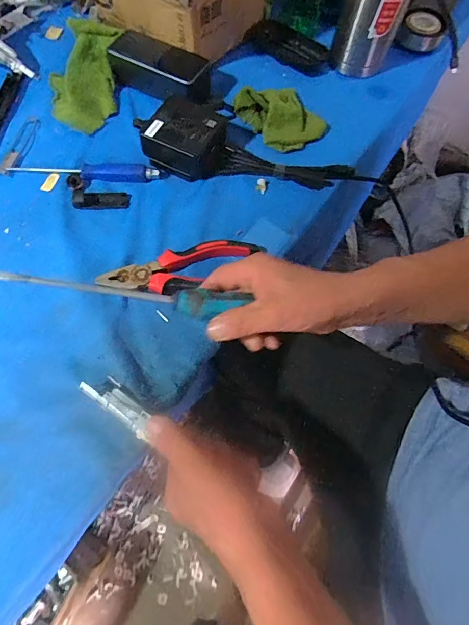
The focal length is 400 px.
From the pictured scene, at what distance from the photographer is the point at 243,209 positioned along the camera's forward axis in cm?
43.9

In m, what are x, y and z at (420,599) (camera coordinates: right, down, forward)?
(0.149, 0.227, 0.357)

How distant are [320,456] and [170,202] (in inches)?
13.70

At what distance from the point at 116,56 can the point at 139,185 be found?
183 mm

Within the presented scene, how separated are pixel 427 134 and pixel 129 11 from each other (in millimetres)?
713

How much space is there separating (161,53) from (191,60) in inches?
1.53

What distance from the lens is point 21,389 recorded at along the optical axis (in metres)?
0.374

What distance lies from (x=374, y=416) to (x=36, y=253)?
1.420 feet

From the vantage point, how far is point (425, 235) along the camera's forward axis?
100.5 centimetres

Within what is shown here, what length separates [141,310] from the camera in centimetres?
39.3

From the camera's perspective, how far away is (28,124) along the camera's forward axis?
1.524 ft

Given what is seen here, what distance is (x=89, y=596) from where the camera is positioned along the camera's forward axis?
86.2 cm

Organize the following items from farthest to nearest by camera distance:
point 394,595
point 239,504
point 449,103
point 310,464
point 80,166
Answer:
point 449,103 → point 310,464 → point 80,166 → point 394,595 → point 239,504

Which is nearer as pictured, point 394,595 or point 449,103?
point 394,595

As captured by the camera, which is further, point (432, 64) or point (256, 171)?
point (432, 64)

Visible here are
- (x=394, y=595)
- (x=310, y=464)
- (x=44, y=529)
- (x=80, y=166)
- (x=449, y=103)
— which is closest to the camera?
(x=44, y=529)

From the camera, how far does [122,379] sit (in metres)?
0.368

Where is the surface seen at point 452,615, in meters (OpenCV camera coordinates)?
(0.161, 0.220, 0.330)

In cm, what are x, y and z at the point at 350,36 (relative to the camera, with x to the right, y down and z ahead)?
(15.1, -35.9, 47.0)

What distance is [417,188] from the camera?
0.938 meters

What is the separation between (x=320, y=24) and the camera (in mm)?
538

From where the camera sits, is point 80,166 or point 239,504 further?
point 80,166

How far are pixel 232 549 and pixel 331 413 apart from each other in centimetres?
26.2
